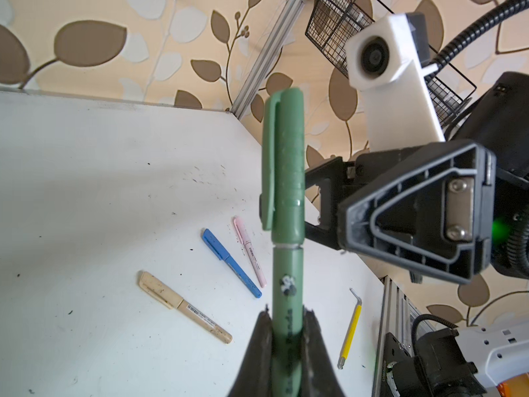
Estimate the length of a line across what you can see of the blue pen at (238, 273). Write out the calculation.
Real span ≈ 13.4 cm
Endpoints: (203, 232), (259, 297)
Span in the image = √((259 - 203)² + (297 - 232)²) = 86 px
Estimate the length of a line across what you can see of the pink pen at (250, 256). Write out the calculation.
Real span ≈ 13.6 cm
Endpoints: (235, 216), (263, 287)
Span in the image = √((263 - 235)² + (287 - 216)²) = 76 px
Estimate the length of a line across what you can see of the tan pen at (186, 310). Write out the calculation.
Real span ≈ 13.5 cm
Endpoints: (140, 277), (229, 342)
Span in the image = √((229 - 140)² + (342 - 277)²) = 110 px
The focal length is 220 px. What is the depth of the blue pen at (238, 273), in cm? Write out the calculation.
Distance from the camera = focal length · real span / span in the image = 220 · 13.4 / 86 = 34.3 cm
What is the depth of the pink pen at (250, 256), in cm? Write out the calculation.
Distance from the camera = focal length · real span / span in the image = 220 · 13.6 / 76 = 39.4 cm
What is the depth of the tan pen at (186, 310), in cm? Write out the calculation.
Distance from the camera = focal length · real span / span in the image = 220 · 13.5 / 110 = 27.0 cm
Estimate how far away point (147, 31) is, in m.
0.43
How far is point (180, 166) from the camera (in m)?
0.44
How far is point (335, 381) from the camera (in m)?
0.06
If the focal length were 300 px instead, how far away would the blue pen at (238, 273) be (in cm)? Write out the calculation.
Distance from the camera = focal length · real span / span in the image = 300 · 13.4 / 86 = 46.7 cm
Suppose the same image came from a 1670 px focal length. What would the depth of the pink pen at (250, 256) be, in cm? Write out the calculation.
Distance from the camera = focal length · real span / span in the image = 1670 · 13.6 / 76 = 298.8 cm
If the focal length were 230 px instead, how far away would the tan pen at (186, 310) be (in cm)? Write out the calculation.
Distance from the camera = focal length · real span / span in the image = 230 · 13.5 / 110 = 28.2 cm
